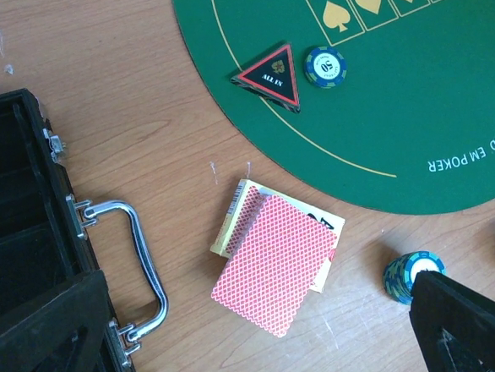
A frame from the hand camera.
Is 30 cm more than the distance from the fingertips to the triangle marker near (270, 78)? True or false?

true

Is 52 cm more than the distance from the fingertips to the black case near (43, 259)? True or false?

true

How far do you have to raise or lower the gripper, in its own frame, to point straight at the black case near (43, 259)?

9.0 cm down

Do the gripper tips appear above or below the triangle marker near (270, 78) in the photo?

below

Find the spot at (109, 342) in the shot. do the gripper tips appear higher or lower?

higher

